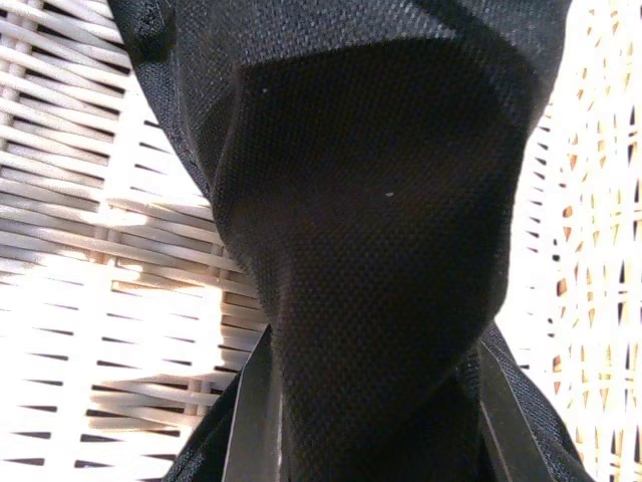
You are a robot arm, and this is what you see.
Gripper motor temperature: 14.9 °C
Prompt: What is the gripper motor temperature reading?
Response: 14.9 °C

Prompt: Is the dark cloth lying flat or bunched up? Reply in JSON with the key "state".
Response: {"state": "bunched up"}

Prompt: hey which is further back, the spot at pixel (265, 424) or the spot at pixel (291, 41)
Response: The spot at pixel (265, 424)

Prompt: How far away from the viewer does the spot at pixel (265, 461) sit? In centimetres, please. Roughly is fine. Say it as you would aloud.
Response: Eight centimetres

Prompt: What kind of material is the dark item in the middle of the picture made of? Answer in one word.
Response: Fabric

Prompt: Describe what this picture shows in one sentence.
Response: A piece of black fabric is bunched up in front of a pale woven wicker surface in bright light, with dark gripper fingers at the bottom edge.

